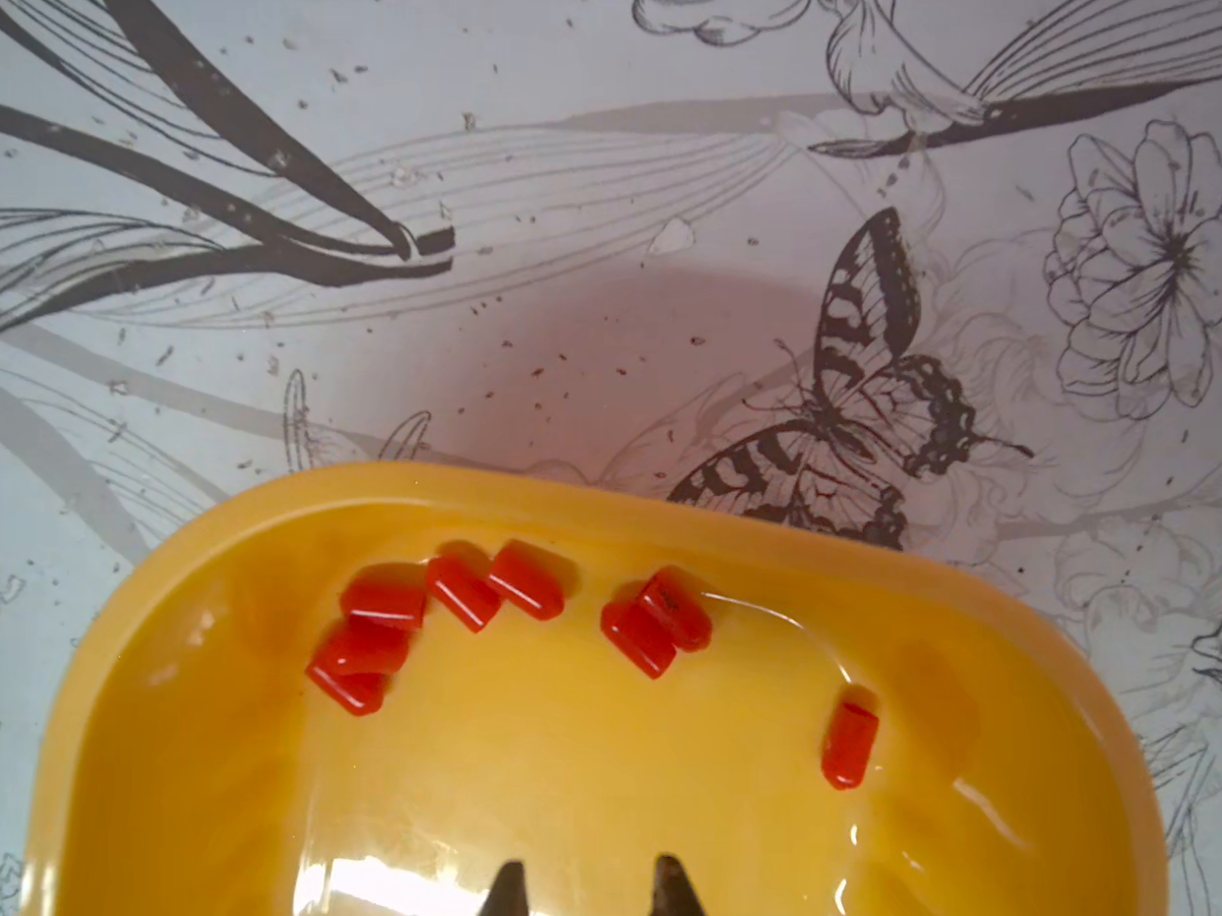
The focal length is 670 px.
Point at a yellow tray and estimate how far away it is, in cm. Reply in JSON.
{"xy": [266, 844], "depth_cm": 14.8}
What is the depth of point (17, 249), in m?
0.152
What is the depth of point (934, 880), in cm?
14.1
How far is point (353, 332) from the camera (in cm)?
15.5
